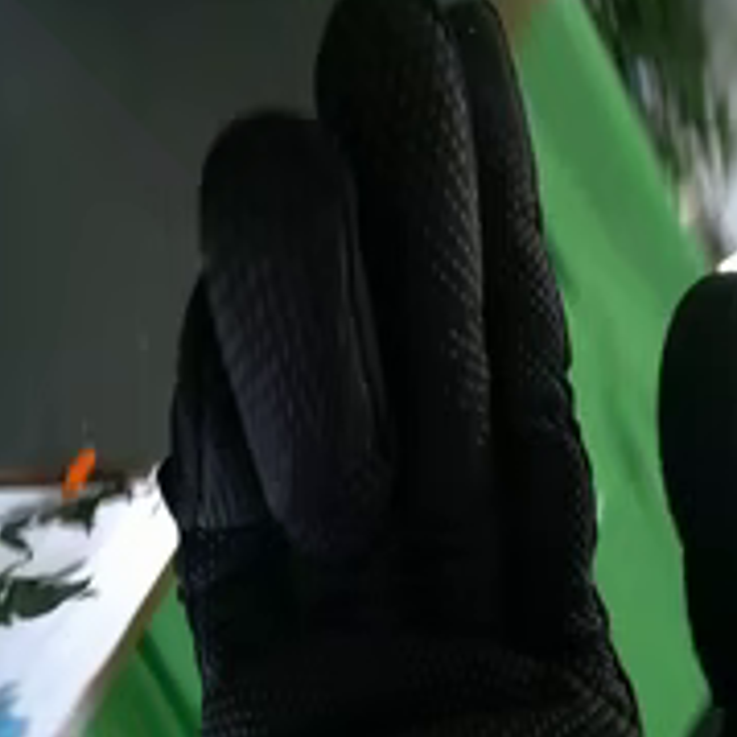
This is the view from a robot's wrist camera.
A straight line from the leaves at (18, 599) to the spot at pixel (129, 84) would be 21.2 cm long.
Of the leaves at (18, 599) and the spot at pixel (277, 80), the shallower in depth is the spot at pixel (277, 80).
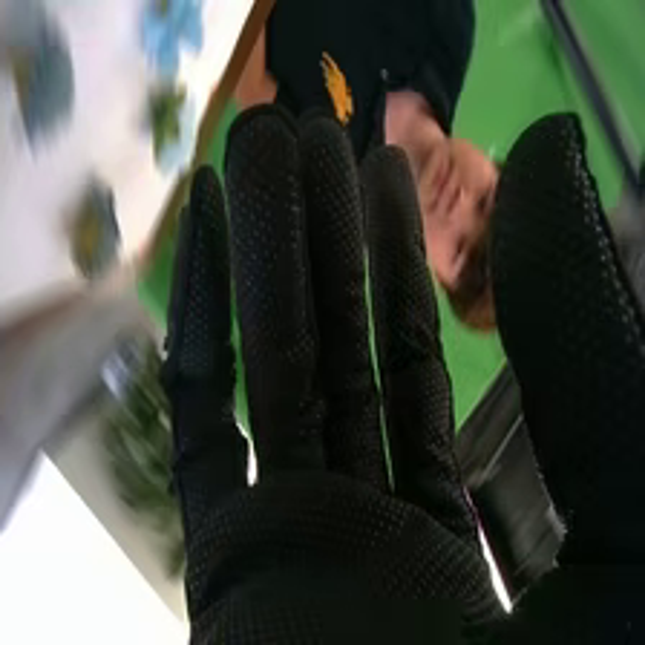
A straight line from the spot at pixel (513, 30) to the pale blue bloom at (174, 30) would be 134.3 cm long.
Of the spot at pixel (513, 30) and the pale blue bloom at (174, 30), the shallower in depth is the pale blue bloom at (174, 30).
